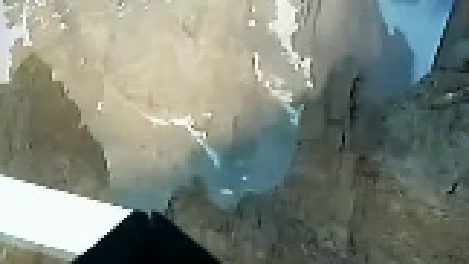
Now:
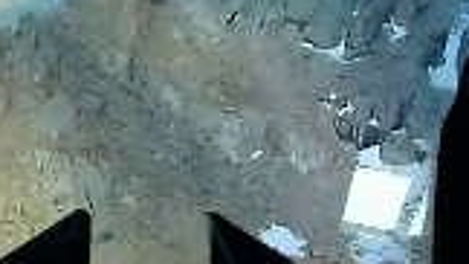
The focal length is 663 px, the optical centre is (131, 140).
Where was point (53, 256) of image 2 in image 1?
on the gripper
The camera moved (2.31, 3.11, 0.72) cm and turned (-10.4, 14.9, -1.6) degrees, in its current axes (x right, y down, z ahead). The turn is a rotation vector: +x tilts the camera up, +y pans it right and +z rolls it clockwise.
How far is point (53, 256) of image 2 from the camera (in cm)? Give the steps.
In image 1: it moves with the camera, so can't triangulate
Estimated depth ≈ 13.7 cm
